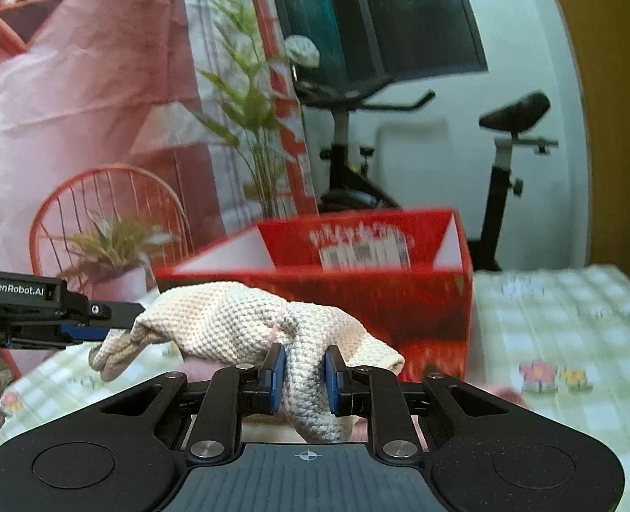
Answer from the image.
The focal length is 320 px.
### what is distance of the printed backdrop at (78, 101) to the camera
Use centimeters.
~52.6 centimeters

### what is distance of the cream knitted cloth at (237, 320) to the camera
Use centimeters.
~14.8 centimeters

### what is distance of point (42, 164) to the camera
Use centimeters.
~48.4 centimeters

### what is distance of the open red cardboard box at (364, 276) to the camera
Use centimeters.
~23.2 centimeters

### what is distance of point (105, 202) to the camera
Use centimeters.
~61.6 centimeters

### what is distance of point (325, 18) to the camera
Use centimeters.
~147.5 centimeters

